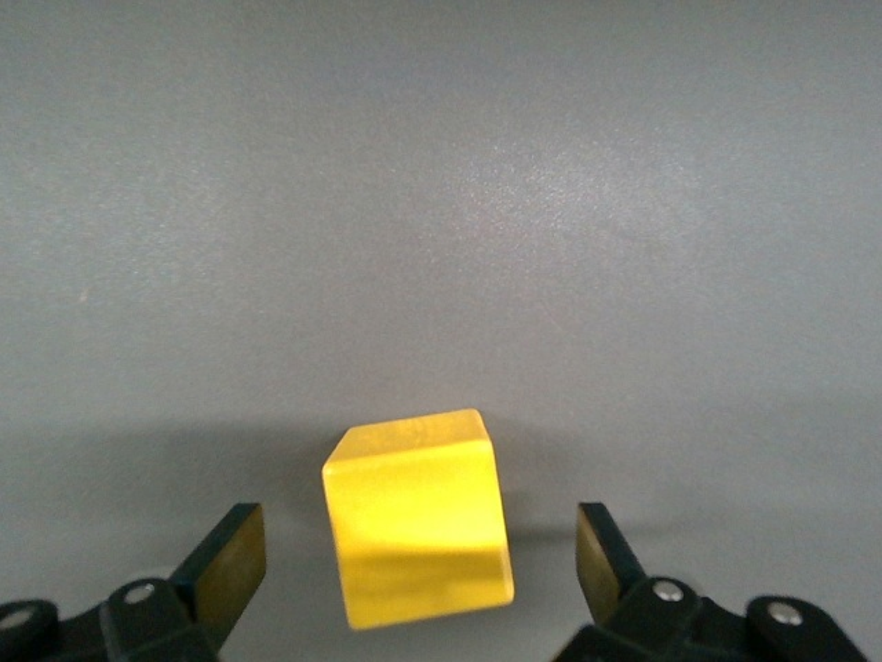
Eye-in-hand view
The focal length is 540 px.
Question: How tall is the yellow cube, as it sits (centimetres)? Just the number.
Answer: 5.6

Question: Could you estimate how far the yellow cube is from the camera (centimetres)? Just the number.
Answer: 14.5

